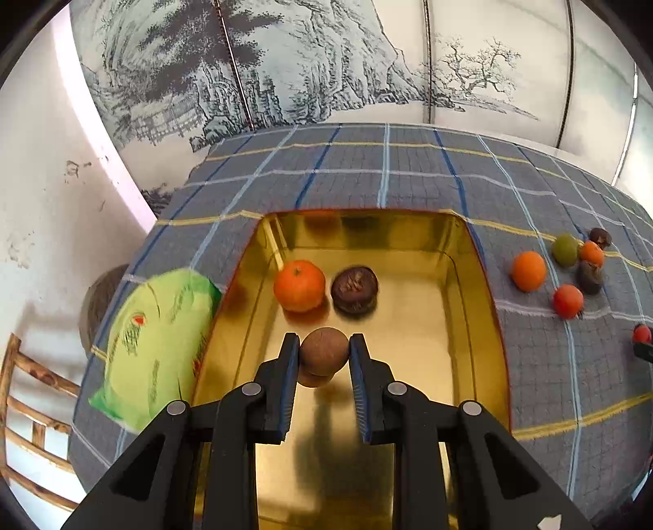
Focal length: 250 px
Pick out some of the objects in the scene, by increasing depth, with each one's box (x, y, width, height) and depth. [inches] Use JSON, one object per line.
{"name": "green plastic package", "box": [89, 269, 131, 164], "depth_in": 5.4}
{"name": "orange fruit", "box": [511, 251, 35, 41], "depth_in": 6.6}
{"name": "orange fruit", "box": [273, 260, 53, 53], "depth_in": 7.1}
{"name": "gold metal tray", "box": [193, 210, 316, 320], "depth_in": 7.3}

